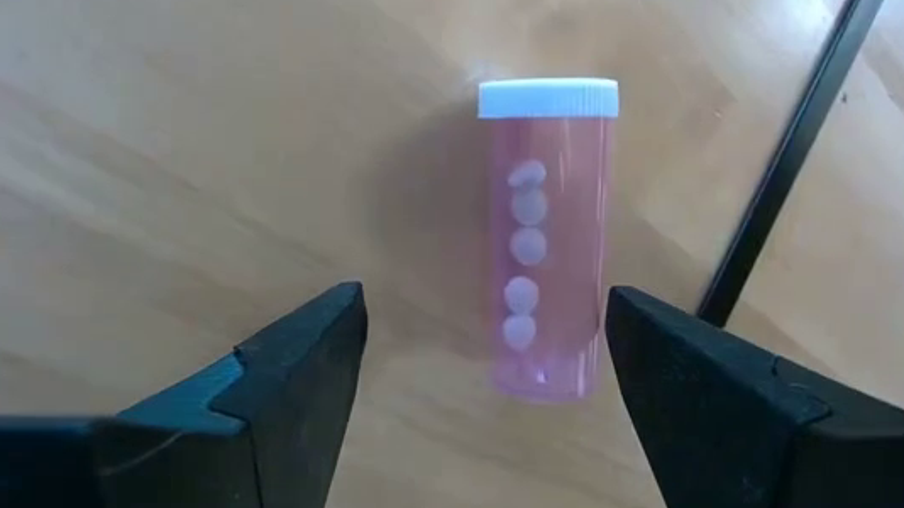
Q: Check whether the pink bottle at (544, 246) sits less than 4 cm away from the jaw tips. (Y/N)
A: Y
